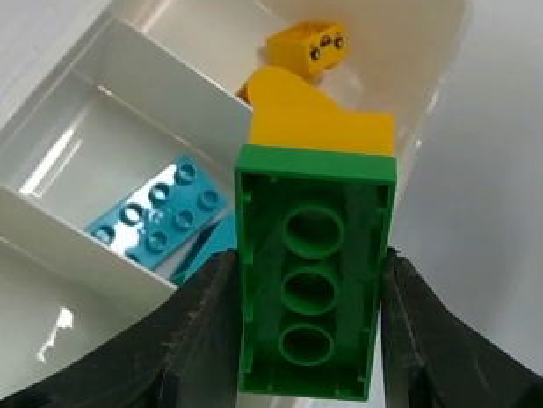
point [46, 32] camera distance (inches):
13.7
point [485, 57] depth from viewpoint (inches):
18.6
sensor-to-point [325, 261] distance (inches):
5.8
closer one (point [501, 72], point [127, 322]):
point [127, 322]
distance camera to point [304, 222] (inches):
5.7
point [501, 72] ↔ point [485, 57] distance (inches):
0.6
